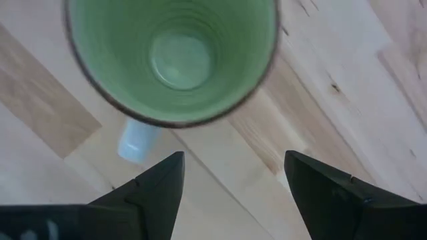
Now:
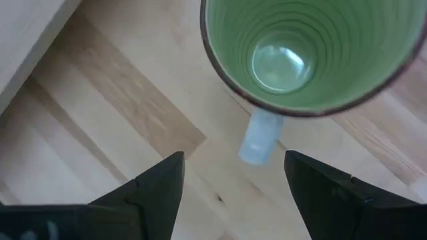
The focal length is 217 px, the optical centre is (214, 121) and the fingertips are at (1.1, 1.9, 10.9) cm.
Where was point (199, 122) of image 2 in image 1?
[93, 109]
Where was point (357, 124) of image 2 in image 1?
[243, 122]
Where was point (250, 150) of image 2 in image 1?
[127, 147]
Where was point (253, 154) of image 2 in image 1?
[131, 152]
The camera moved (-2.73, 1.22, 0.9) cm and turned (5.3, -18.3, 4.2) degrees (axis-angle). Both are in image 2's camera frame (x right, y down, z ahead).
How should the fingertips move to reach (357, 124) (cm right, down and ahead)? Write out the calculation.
Same point in image 1: (243, 122)
Lens distortion: small, but there's too little parallax to triangulate reliably
Estimated depth ≈ 17.6 cm
Right of the camera ≈ 11.8 cm
Down from the camera ≈ 0.3 cm
From the fingertips = (right, down, depth) - fingertips = (11.8, 0.3, 17.6) - (1.1, 1.9, 10.9) = (10.7, -1.6, 6.7) cm
Is that point where the fingertips would close? no
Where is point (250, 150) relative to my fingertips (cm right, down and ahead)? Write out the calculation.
Same point in image 1: (127, 147)
Lens distortion: small
Without the rotation = (127, 147) rotated by (-5.3, 18.3, -4.2) degrees = (202, 169)
Parallax in x = 202 - 250 = -48 px
Pixels from centre = 202 - 214 = -12 px
Depth = (focal length * move right - pixels from centre * move ahead) / parallax = (217 * (-2.73) - (-12) * 0.9) / (-48) = (-592.41 - (-10.8)) / (-48) = -581.61 / (-48) = 12.1 cm
Right of the camera = (x - centre x) * depth / focal length = (250 - 214) * 12.1 / 217 = 2.0 cm
Down from the camera = (y - centre y) * depth / focal length = (150 - 121) * 12.1 / 217 = 1.6 cm
From the fingertips = (right, down, depth) - fingertips = (2.0, 1.6, 12.1) - (1.1, 1.9, 10.9) = (0.9, -0.3, 1.2) cm
Is that point where the fingertips would close? maybe
